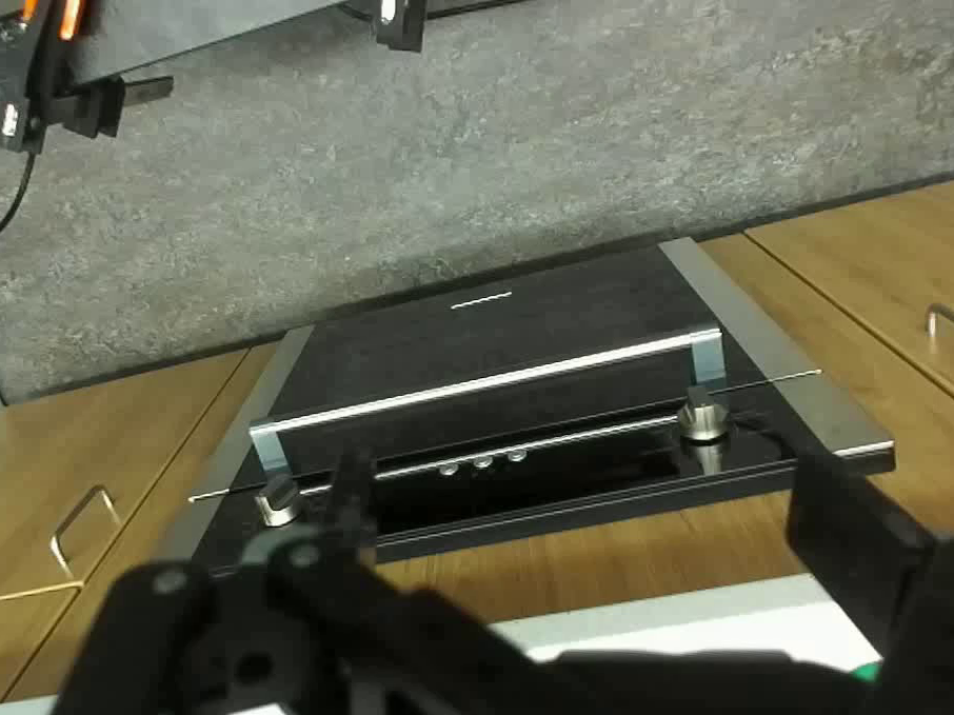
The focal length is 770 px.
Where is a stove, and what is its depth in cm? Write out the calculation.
Position in the image: (583, 393)
Edge pixels: (212, 461), (802, 351)
Size in pixels = √((802 - 212)² + (461 - 351)²) = 600 px
True size ≈ 59.1 cm
Distance = focal length × true size / size in pixels = 770 × 59.1 / 600 = 75.8 cm
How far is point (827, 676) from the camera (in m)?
0.094
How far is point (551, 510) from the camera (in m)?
0.590
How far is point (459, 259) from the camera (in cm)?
126.9
